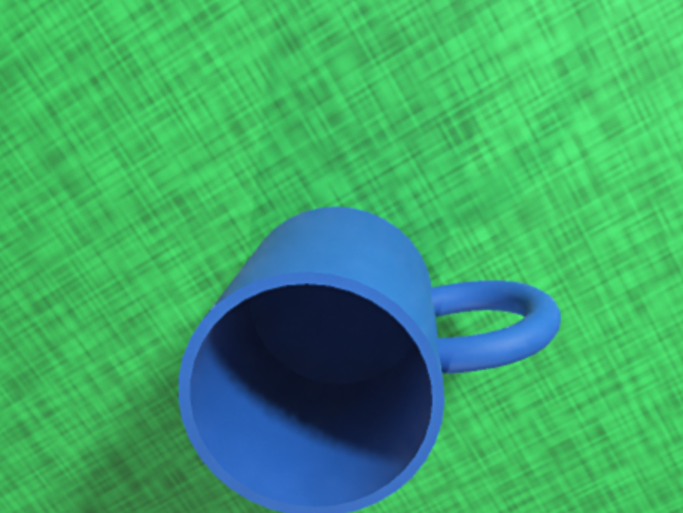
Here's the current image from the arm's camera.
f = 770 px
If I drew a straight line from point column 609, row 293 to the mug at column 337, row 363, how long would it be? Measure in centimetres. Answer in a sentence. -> The 3D distance between point column 609, row 293 and the mug at column 337, row 363 comes to 10.1 cm.
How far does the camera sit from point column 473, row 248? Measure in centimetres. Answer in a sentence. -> The distance between the lens and point column 473, row 248 is 27.1 cm.
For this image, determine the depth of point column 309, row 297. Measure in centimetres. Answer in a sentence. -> From where the picture was taken, point column 309, row 297 is about 27.6 cm away.
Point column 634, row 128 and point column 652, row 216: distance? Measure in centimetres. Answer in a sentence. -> A string stretched from point column 634, row 128 to point column 652, row 216 would measure 3.1 cm.
